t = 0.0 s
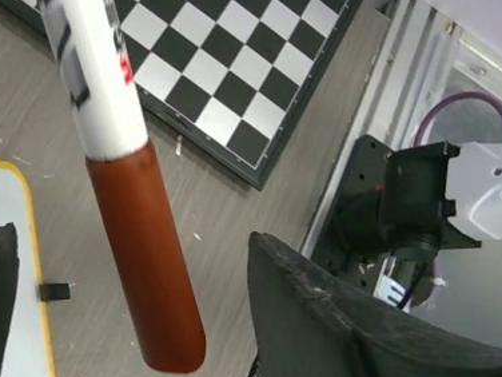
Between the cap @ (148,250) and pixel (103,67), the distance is one inch.
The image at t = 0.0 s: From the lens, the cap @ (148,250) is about three inches away.
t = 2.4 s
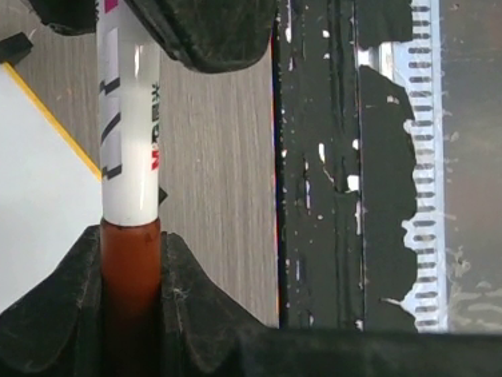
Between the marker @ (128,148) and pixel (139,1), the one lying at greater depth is the marker @ (128,148).
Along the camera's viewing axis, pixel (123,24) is three inches out.
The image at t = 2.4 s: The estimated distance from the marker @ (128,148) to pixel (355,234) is fifteen inches.
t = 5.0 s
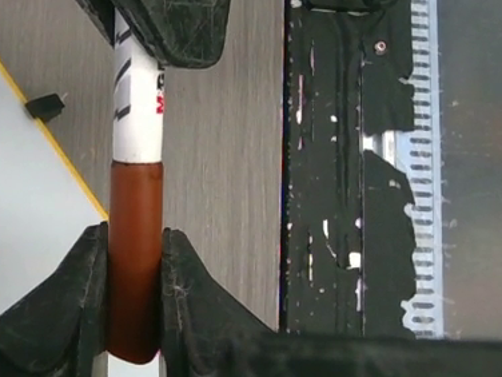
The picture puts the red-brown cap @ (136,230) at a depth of four inches.
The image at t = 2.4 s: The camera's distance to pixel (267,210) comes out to eighteen inches.
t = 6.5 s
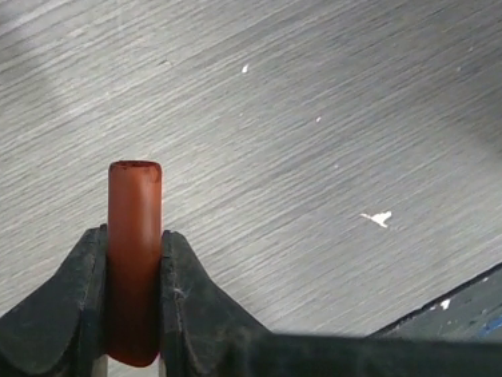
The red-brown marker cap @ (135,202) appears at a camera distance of four inches.
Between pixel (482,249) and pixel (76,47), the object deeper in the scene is pixel (482,249).
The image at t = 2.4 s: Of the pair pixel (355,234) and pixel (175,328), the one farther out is pixel (355,234).
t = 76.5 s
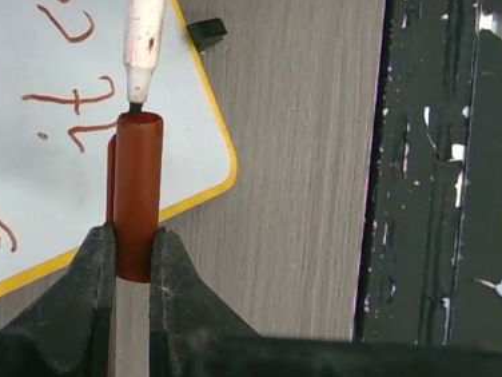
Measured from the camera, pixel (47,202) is eleven inches away.
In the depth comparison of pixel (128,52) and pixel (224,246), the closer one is pixel (128,52).
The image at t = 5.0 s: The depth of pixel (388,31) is twenty inches.
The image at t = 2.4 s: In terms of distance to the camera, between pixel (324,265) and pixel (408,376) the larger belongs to pixel (324,265).
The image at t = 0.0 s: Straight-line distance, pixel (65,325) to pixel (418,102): eighteen inches.
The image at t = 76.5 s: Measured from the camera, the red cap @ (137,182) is five inches away.
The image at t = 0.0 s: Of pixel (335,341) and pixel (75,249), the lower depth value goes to pixel (335,341).
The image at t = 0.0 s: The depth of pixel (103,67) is three inches.
